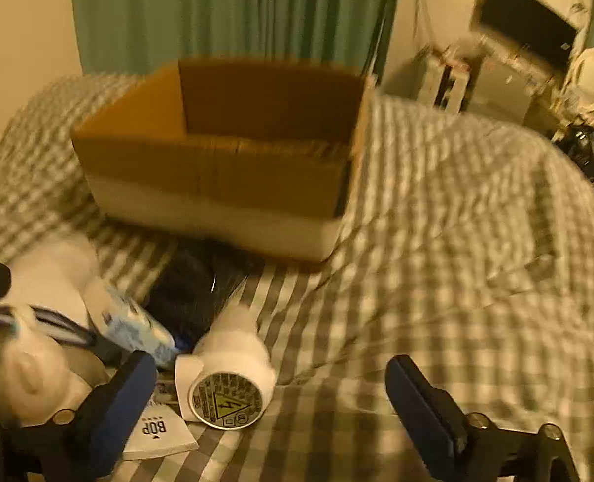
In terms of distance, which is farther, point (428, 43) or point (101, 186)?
point (428, 43)

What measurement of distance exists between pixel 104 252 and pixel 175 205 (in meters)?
0.096

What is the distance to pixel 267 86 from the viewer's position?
1.020 ft

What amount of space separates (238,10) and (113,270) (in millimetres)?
1979

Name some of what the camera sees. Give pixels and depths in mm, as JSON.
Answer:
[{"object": "tube", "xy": [134, 329], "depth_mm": 141}]

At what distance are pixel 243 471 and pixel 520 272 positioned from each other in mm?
256

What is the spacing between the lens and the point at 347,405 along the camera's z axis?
12.3 cm

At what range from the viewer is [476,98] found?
143.7 cm

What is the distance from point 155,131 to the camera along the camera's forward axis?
30.1 centimetres

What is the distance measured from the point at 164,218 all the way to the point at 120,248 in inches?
2.57

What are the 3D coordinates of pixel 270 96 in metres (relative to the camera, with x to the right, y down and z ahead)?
(-0.027, -0.166, 0.319)

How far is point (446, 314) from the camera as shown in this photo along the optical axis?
169 millimetres

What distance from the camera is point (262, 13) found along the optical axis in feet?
5.605

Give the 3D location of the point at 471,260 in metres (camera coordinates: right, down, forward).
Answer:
(0.137, 0.012, 0.210)

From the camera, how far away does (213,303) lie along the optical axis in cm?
19.9

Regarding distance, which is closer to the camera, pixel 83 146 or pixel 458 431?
pixel 458 431

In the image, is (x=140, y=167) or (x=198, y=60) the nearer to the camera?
(x=140, y=167)

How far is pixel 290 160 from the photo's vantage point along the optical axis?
16.3 cm
